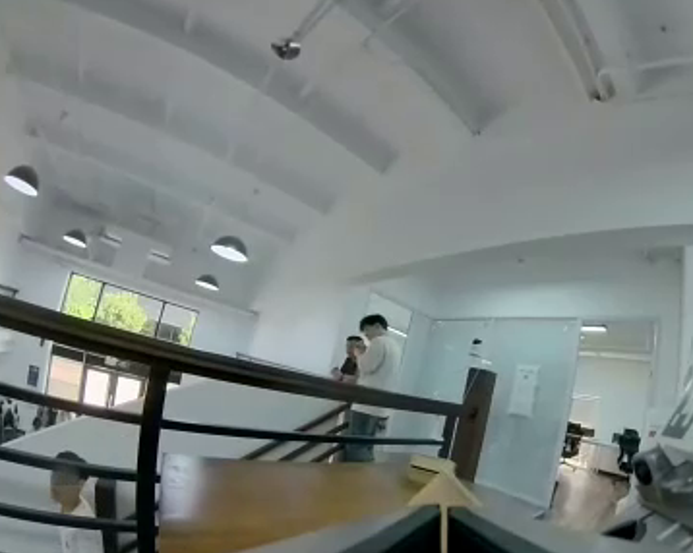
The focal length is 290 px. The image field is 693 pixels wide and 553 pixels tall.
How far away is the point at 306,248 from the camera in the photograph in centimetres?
468.2

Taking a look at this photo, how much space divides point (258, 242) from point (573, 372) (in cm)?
541.7

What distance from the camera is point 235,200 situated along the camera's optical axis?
15.621 ft

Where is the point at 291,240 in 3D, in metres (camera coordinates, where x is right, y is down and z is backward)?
(-0.947, -0.620, -5.357)

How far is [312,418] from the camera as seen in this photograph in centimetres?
243.2

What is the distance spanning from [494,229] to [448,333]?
99.70 inches

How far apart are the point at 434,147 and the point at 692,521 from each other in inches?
133.92

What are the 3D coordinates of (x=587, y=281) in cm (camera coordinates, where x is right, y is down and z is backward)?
(275.5, -10.8, -270.9)

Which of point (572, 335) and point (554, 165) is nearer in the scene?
point (554, 165)

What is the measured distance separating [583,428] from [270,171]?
604.5 cm

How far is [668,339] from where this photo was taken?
5.677 feet

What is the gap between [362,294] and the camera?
13.017 feet

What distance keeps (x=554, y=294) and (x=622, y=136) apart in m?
2.168

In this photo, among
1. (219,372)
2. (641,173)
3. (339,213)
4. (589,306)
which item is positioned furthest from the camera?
(339,213)

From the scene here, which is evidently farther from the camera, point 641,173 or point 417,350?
point 417,350

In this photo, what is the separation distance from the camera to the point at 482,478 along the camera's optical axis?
2.710m

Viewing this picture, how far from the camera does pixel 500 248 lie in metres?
1.849

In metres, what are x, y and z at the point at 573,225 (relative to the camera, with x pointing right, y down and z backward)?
(1.279, -0.385, -1.413)

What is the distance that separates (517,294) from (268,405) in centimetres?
318.8

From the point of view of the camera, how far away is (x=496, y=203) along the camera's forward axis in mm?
1993

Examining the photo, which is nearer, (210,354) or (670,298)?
(210,354)

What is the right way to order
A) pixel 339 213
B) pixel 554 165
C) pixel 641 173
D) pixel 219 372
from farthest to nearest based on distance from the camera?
pixel 339 213
pixel 554 165
pixel 641 173
pixel 219 372

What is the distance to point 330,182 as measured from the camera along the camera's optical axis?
4145 mm
